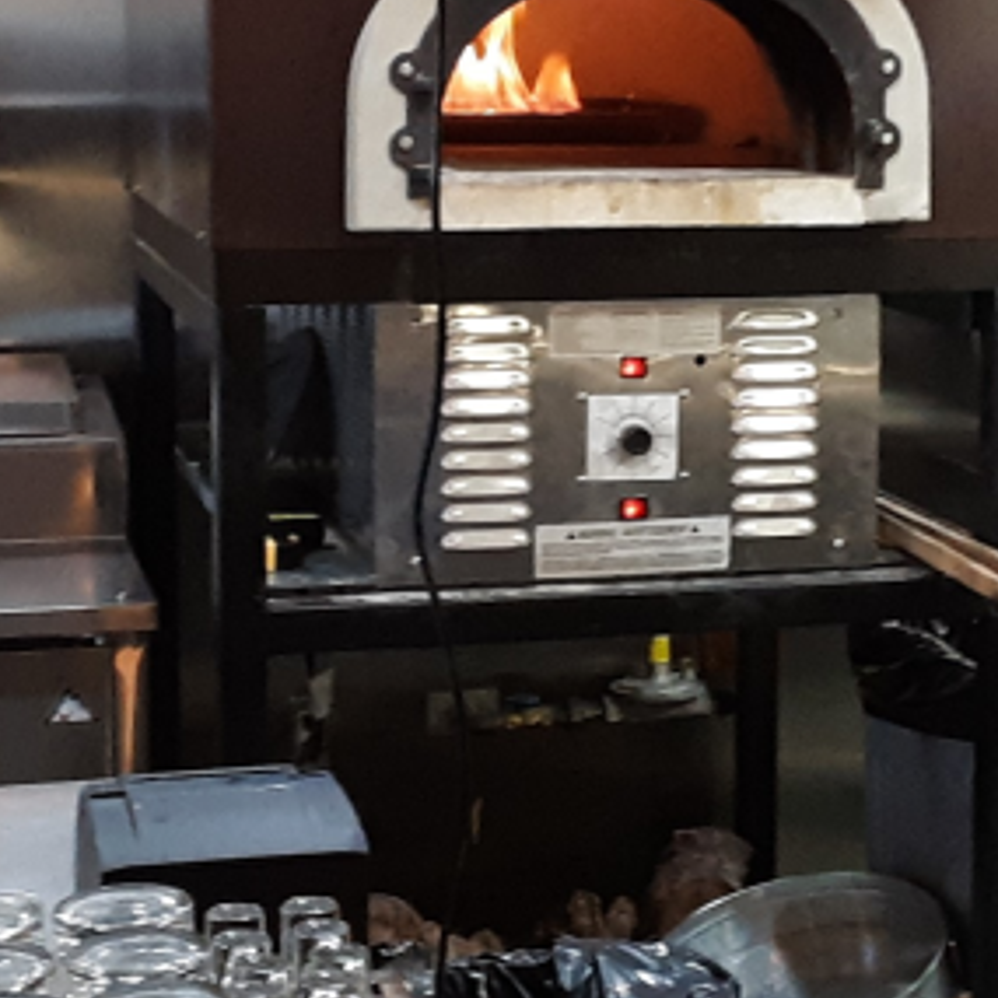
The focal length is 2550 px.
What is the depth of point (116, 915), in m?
1.60
